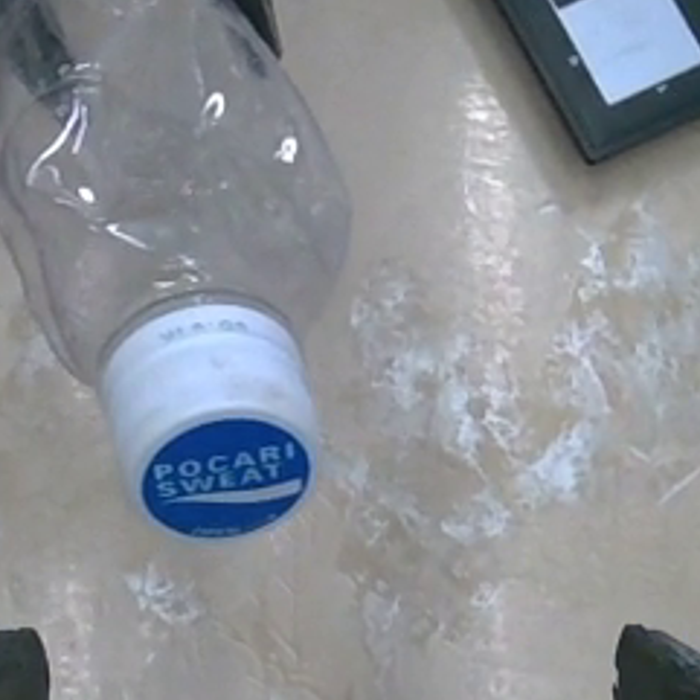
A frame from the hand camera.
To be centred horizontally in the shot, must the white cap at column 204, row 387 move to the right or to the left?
right

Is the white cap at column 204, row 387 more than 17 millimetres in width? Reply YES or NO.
YES

